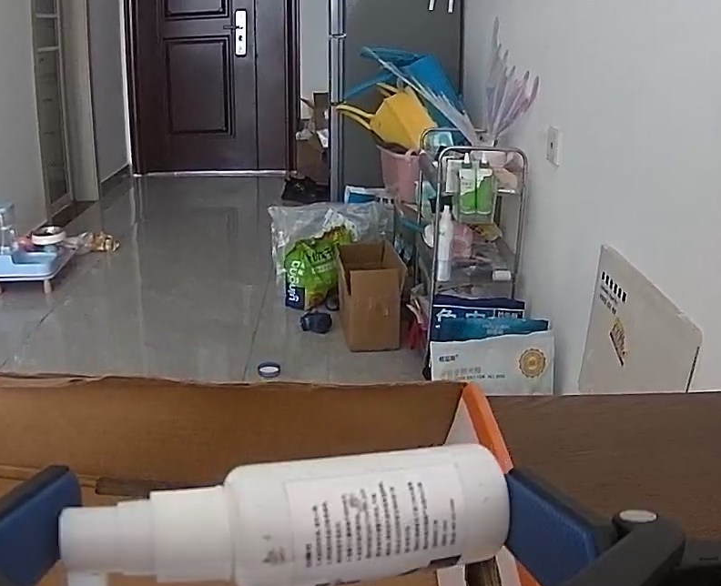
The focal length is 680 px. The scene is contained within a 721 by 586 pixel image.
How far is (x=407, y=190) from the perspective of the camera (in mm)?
2380

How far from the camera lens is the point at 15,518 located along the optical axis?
0.10m

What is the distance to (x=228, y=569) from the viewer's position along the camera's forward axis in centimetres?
11.5

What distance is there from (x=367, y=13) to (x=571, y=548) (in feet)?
9.14

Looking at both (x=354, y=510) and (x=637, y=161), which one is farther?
(x=637, y=161)

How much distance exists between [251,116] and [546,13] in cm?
306.6

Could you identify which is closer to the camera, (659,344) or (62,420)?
(62,420)

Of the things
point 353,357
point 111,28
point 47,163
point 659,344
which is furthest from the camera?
point 111,28

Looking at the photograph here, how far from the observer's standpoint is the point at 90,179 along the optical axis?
364.3 cm

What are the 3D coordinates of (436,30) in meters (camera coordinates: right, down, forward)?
(0.330, -1.083, 2.653)

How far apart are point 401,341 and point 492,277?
38.5 cm

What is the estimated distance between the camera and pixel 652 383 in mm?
1070

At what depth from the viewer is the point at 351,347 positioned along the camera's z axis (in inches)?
85.11

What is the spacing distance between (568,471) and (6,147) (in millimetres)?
2995

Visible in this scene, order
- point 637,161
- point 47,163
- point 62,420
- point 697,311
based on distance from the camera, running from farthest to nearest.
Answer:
1. point 47,163
2. point 637,161
3. point 697,311
4. point 62,420

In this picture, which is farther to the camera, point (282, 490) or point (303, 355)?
point (303, 355)

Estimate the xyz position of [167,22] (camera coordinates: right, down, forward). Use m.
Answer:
(-1.238, -1.808, 4.114)

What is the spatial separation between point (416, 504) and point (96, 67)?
408.3 centimetres

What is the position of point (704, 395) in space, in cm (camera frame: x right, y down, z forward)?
(25.3, 7.2, 44.8)

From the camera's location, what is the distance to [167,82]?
4263 mm

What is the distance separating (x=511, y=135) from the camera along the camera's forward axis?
1996mm

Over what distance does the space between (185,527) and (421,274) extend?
194.9 centimetres

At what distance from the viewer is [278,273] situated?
8.788 ft
